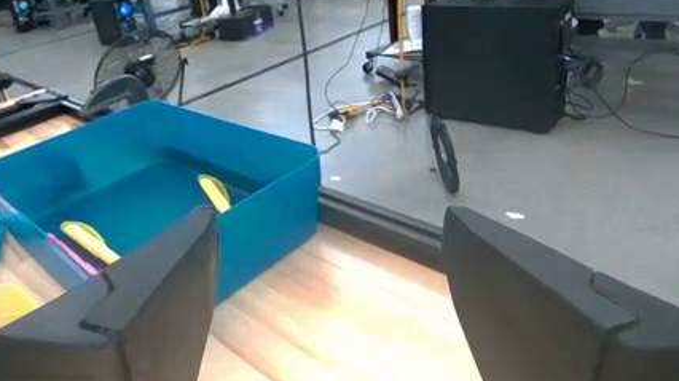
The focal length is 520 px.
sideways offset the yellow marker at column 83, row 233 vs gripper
176 mm to the left
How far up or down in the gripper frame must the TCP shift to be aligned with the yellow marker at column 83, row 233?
164 mm down
